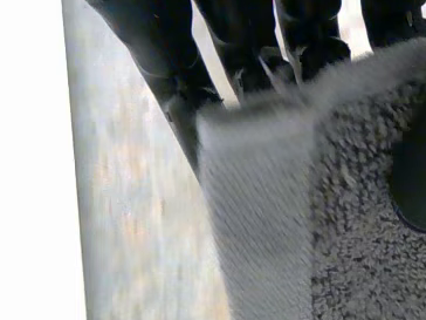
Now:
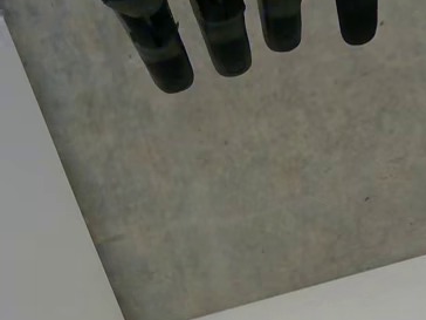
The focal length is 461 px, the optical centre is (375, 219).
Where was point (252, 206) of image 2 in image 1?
out of view
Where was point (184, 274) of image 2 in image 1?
out of view
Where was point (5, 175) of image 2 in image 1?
out of view
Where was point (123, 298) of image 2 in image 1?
out of view
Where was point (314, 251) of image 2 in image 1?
out of view
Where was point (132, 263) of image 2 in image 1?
out of view
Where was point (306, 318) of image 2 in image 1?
out of view
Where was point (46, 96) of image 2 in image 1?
out of view
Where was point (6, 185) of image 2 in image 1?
out of view
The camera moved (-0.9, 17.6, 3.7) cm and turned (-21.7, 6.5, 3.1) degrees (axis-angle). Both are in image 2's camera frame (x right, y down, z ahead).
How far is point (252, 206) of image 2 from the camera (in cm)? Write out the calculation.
In image 1: out of view, so can't triangulate
Estimated depth ≈ 61.6 cm
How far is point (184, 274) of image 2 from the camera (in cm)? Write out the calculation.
In image 1: out of view, so can't triangulate
Estimated depth ≈ 62.3 cm
